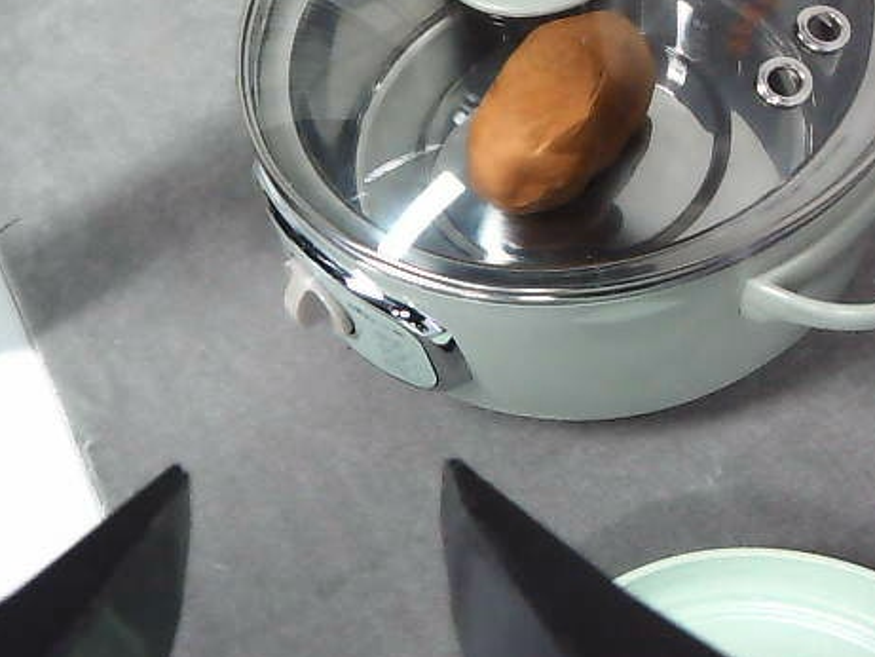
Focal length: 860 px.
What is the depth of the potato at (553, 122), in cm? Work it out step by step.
Actual size ~ 9.1 cm
Edge pixels: (495, 206), (626, 19)
Size in pixels = sqrt((626 - 495)**2 + (206 - 19)**2) = 228 px
Depth = focal length * actual size / size in pixels = 860 * 9.1 / 228 = 34.3 cm
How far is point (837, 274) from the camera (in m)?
0.277
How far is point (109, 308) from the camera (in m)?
0.481
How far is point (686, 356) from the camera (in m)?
0.300
